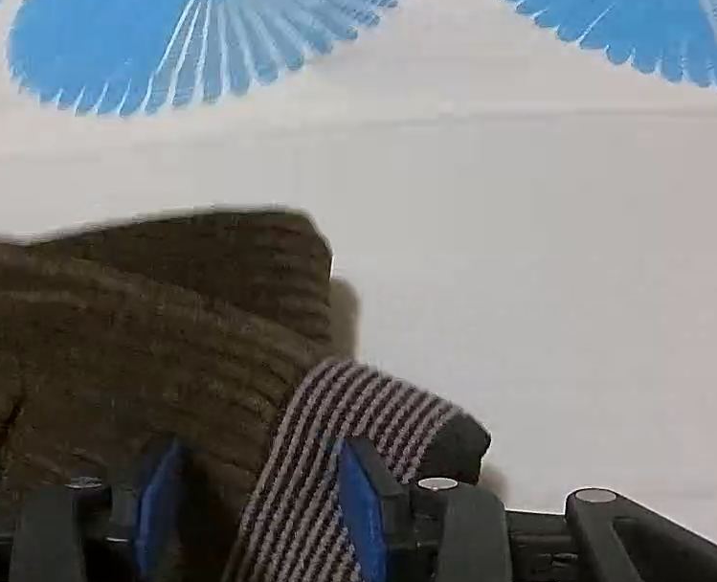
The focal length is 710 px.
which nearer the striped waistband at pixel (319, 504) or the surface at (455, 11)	the striped waistband at pixel (319, 504)
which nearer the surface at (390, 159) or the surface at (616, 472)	the surface at (616, 472)
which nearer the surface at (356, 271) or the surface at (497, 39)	the surface at (356, 271)
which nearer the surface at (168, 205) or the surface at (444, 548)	the surface at (444, 548)
